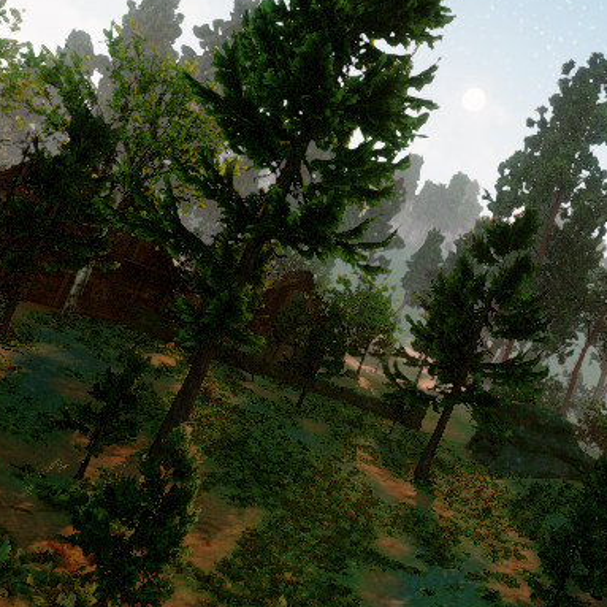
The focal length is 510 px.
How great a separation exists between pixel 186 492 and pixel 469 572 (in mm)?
11719

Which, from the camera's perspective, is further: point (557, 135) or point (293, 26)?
point (557, 135)

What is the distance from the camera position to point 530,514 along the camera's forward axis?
2327 centimetres

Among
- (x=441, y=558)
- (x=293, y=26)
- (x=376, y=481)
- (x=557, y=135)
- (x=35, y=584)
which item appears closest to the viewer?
(x=35, y=584)

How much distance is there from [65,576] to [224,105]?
465 inches

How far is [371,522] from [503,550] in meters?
5.19

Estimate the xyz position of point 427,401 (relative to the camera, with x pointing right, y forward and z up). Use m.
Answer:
(6.07, 23.95, -4.72)

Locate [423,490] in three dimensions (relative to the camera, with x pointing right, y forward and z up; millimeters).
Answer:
(5782, 23483, -8780)

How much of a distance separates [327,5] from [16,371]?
48.1 ft

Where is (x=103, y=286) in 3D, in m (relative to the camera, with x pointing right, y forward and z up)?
(-10.97, 30.11, 1.01)

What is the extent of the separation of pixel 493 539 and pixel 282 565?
10230mm

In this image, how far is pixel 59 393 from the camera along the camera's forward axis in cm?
1802

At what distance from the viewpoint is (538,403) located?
63881mm

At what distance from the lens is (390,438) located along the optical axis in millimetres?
31369

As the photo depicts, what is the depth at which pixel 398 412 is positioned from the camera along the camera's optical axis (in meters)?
32.3

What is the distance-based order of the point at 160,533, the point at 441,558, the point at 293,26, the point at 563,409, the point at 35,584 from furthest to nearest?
the point at 563,409 → the point at 441,558 → the point at 293,26 → the point at 35,584 → the point at 160,533

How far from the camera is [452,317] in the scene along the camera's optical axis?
2251 cm

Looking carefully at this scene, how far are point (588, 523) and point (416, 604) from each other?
16.8 feet

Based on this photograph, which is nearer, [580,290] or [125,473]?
[125,473]

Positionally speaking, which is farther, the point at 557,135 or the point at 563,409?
the point at 557,135

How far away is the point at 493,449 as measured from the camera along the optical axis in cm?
3263

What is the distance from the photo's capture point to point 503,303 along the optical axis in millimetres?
23668

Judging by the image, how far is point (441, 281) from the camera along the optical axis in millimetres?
24425
